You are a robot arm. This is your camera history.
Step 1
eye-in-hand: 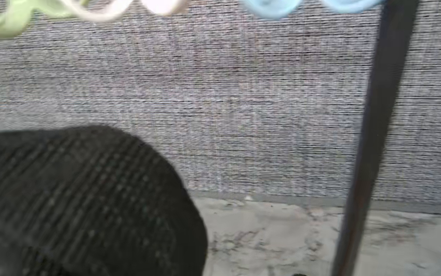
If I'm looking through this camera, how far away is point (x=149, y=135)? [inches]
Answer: 26.7 inches from the camera.
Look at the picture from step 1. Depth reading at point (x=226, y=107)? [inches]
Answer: Estimated at 24.5 inches.
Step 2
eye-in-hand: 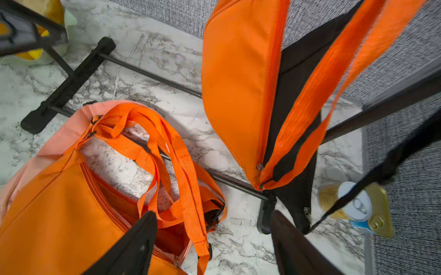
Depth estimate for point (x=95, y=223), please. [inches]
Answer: Roughly 10.4 inches.
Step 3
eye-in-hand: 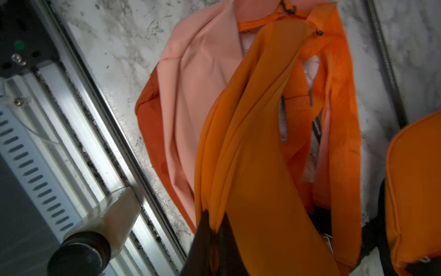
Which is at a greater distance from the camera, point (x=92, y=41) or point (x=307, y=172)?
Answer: Point (x=307, y=172) is the farther one.
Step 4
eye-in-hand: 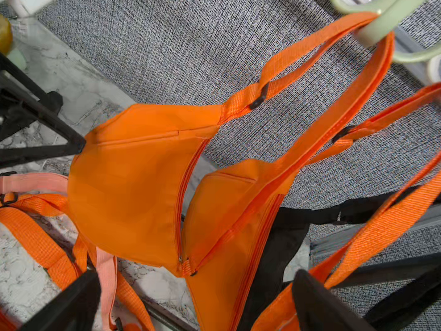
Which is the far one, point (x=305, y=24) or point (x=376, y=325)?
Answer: Point (x=305, y=24) is the more distant one.
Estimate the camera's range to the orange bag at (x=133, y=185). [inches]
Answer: It's roughly 8.5 inches from the lens.
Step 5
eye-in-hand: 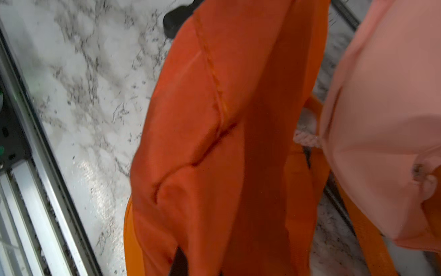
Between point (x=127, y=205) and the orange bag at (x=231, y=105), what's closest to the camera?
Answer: The orange bag at (x=231, y=105) is nearer the lens.
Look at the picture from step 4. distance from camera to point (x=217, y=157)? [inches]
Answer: About 27.3 inches.
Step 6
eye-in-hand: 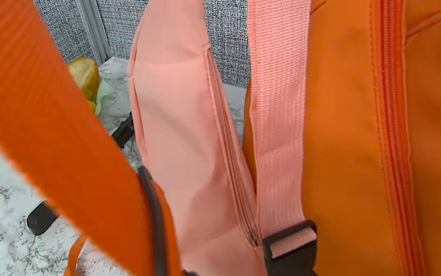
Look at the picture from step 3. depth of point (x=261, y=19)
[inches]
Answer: I'd estimate 8.9 inches.
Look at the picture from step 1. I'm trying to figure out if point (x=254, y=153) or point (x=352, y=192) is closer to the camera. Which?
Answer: It's point (x=352, y=192).
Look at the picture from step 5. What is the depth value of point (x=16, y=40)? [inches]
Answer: Estimated at 12.3 inches.
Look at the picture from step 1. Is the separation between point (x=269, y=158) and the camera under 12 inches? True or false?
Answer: false
